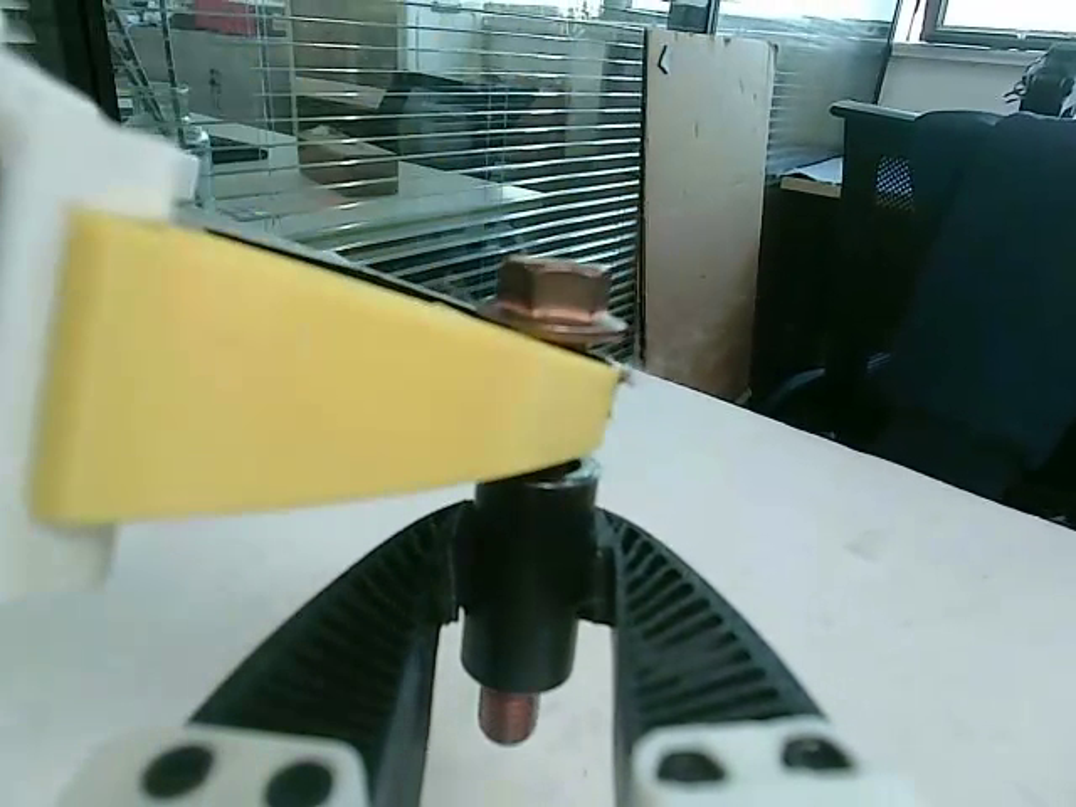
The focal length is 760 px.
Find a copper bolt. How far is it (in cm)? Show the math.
Pixel: (506, 715)
Edge pixels: (479, 714), (536, 722)
Size in pixels = √((536 - 479)² + (722 - 714)²) = 58 px
Actual size ≈ 1.0 cm
Distance from the camera = focal length · actual size / size in pixels = 760 · 1.0 / 58 = 13.1 cm
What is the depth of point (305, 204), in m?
1.066
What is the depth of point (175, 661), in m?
0.287
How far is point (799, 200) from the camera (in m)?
1.776
